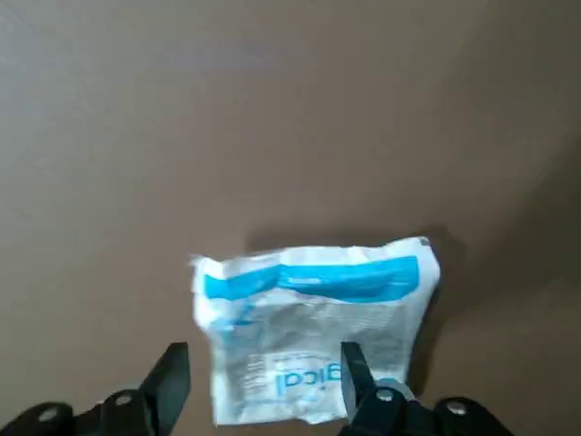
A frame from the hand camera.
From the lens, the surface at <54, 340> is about 0.183 m away.
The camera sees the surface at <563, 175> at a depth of 0.149 m.
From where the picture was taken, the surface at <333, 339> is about 0.156 m away.
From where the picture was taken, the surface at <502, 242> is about 0.163 m away.
